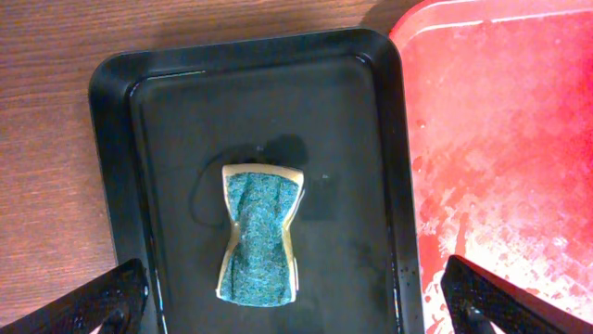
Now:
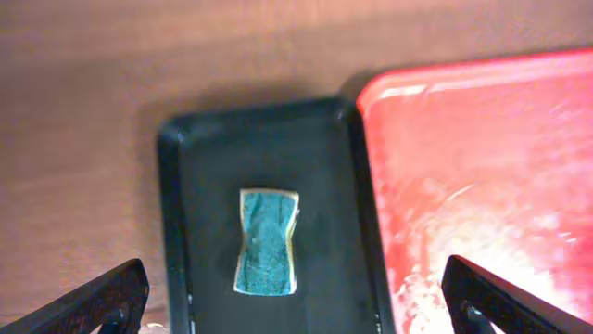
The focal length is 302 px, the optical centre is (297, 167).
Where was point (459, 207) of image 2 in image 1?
[511, 187]
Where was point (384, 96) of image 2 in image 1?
[429, 28]
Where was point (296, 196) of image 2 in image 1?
[299, 175]
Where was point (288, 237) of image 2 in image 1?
[286, 230]
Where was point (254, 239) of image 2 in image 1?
[243, 236]
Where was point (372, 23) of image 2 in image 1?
out of view
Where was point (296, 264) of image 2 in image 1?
[297, 262]
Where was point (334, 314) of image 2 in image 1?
[344, 318]
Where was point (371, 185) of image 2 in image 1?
[408, 159]
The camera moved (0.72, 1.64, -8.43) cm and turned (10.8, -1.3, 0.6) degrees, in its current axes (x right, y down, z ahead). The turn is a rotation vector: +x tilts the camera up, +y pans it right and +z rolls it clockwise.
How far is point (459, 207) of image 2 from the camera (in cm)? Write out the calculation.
Same point in image 1: (511, 187)
Lens distortion: small
With the camera's turn undone = (511, 187) rotated by (-10.8, 1.3, -0.6) degrees = (529, 244)
Shift in x = 529 - 459 = 70 px
Pixels from centre = 529 - 297 = 232 px
Depth = (focal length × move right - pixels from centre × move ahead) / shift = (302 × 0.72 - 232 × (-8.43)) / 70 = (217.44 - (-1955.76)) / 70 = 2173.2 / 70 = 31.0 cm
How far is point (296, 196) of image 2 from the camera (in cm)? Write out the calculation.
Same point in image 1: (299, 175)
Lens distortion: small
With the camera's turn undone = (299, 175) rotated by (-10.8, 1.3, -0.6) degrees = (306, 233)
Shift in y = 233 - 196 = 37 px
Pixels from centre = 233 - 167 = 66 px
Depth = (focal length × move down - pixels from centre × move ahead) / shift = (302 × 1.64 - 66 × (-8.43)) / 37 = (495.28 - (-556.38)) / 37 = 1051.66 / 37 = 28.4 cm
